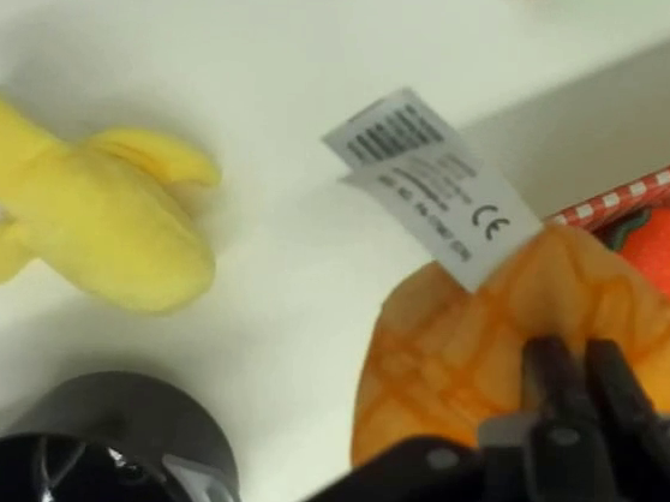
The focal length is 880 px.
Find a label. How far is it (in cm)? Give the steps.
Pixel: (447, 195)
Edge pixels: (399, 219), (466, 148)
Apparent span = √((466 − 399)² + (219 − 148)²) = 98 px
Actual span ≈ 2.1 cm
Depth = focal length × actual span / apparent span = 880 × 2.1 / 98 = 18.9 cm
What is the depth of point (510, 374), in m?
0.166
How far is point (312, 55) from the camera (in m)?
0.403
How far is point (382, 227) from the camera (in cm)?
41.9
